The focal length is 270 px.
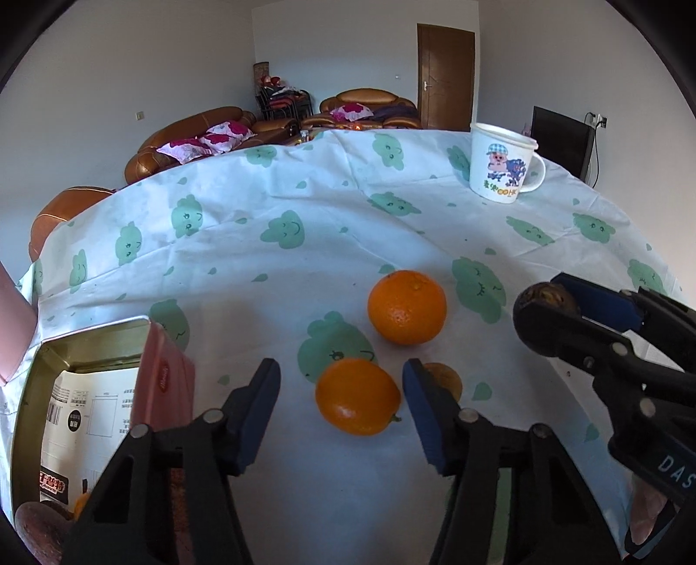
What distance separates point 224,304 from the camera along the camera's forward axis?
0.19m

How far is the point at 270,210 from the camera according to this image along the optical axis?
28.6cm

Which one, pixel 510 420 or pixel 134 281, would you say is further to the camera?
pixel 134 281

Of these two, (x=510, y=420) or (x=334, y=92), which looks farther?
(x=334, y=92)

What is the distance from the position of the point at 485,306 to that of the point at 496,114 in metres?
3.92

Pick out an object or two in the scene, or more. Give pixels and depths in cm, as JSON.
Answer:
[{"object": "smaller round orange", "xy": [357, 402], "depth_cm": 10.4}, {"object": "pink tin box", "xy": [168, 387], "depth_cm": 11.1}]

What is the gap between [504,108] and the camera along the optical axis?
2.24 metres

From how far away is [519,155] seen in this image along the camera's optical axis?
0.791 ft

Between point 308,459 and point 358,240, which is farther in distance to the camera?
point 358,240

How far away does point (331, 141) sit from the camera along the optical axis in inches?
12.33

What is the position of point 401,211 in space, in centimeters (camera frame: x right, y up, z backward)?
(6.5, 9.2, -26.9)

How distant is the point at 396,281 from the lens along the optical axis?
0.485ft

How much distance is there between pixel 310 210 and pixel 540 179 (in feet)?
1.09

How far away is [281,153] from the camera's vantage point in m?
0.30

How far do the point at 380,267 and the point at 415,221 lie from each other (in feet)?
0.27

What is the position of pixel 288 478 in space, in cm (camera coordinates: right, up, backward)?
(-2.5, -8.7, -10.4)

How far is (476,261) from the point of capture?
0.20 meters

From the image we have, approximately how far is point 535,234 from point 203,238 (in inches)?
14.80
